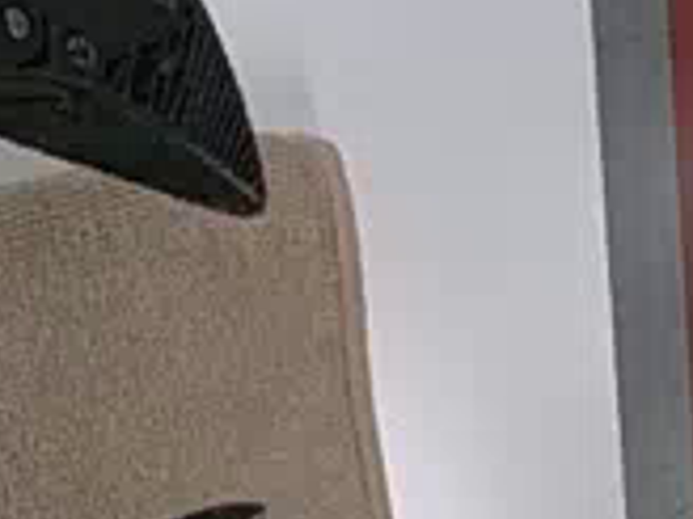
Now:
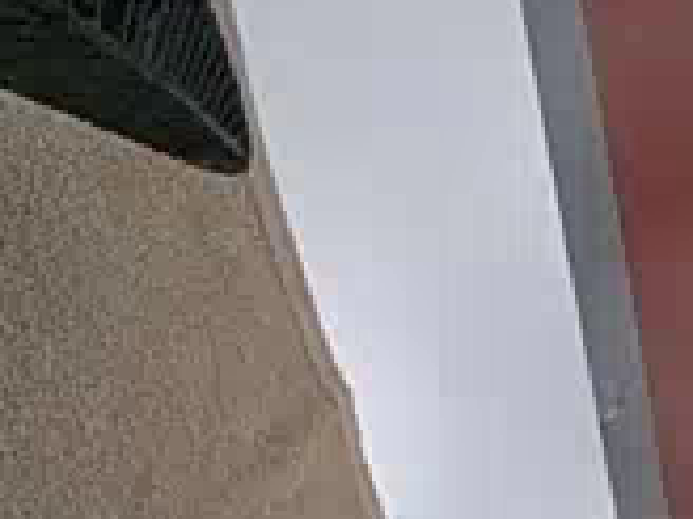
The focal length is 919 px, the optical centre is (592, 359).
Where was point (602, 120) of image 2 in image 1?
[682, 258]
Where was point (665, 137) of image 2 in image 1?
out of view
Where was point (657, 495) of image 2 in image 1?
out of view
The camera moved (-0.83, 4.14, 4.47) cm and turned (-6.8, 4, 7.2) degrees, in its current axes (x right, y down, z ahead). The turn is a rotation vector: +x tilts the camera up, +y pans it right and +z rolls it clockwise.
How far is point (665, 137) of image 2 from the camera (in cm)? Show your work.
Same point in image 1: out of view, so can't triangulate
Depth by eye ≈ 259.4 cm
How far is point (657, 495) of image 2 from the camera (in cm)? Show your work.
Same point in image 1: out of view, so can't triangulate
Depth by eye ≈ 273.1 cm
